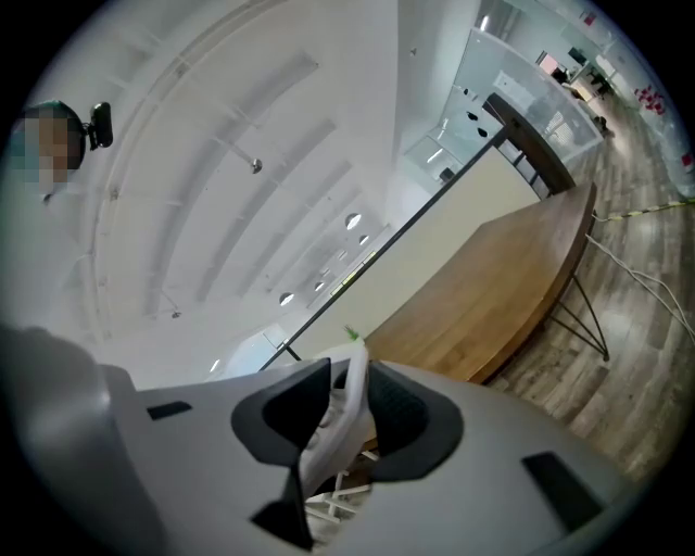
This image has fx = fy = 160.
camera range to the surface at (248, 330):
5.03 meters.
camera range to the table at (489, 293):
0.32 meters.
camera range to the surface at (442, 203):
0.72 meters.
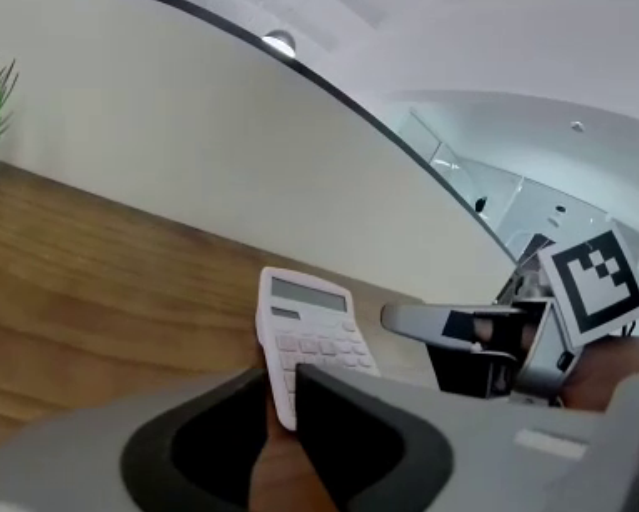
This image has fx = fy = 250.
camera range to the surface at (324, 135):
0.34 meters.
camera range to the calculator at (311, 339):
0.22 meters.
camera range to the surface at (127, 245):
0.21 meters.
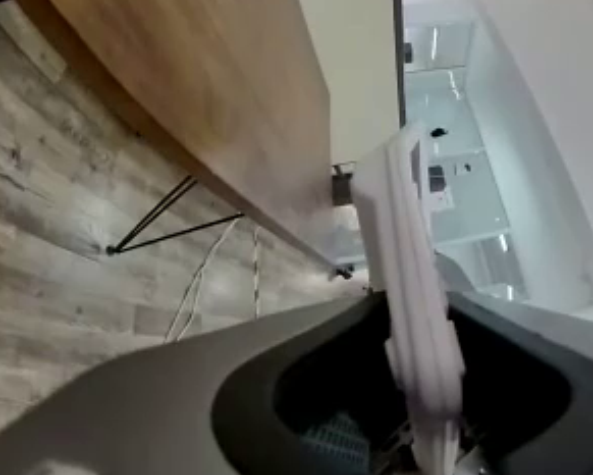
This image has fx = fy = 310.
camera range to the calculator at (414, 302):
0.09 meters.
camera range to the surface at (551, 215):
2.76 meters.
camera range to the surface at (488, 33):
2.29 meters.
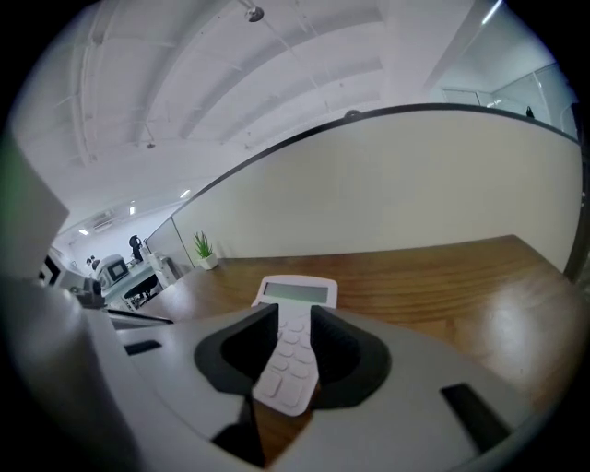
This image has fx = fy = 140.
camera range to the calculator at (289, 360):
0.11 meters.
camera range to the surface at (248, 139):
3.69 meters.
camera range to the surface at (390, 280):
0.18 meters.
